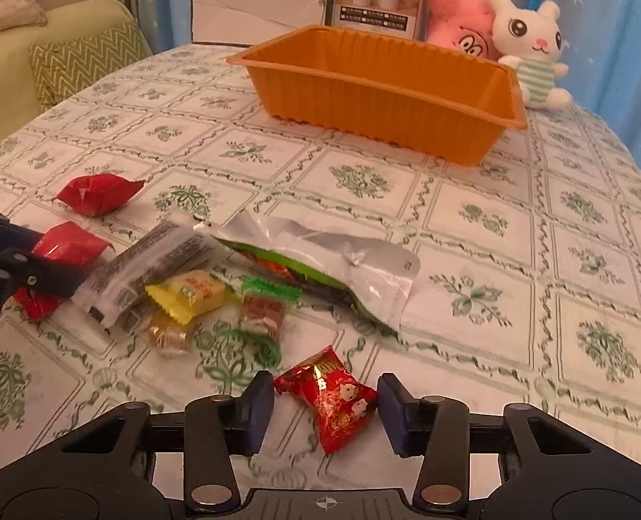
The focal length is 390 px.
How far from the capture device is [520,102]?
309 millimetres

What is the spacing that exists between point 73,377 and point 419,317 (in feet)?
0.604

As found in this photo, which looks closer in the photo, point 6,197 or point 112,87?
point 6,197

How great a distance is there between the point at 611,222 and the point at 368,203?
0.245 meters

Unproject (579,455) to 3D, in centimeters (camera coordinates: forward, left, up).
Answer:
(5.7, -5.1, -3.7)

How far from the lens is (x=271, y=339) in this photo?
0.176 m

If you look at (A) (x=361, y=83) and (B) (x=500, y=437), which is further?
(A) (x=361, y=83)

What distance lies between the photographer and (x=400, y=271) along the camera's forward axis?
0.698 feet

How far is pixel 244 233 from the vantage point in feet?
0.690

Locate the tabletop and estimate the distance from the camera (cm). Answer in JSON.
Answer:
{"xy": [485, 219], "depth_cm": 27.5}

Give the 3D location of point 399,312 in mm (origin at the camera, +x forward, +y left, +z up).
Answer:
(205, -42, -28)

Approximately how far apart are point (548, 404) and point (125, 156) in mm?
370

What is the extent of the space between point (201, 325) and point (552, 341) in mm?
195

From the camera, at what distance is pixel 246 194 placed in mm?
280

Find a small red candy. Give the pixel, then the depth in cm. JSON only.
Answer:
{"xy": [332, 405], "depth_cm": 14.3}

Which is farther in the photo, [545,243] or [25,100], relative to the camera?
[25,100]

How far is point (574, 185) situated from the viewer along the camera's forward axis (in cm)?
33.6

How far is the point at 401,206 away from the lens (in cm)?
27.9

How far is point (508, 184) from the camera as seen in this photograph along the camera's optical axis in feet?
1.047
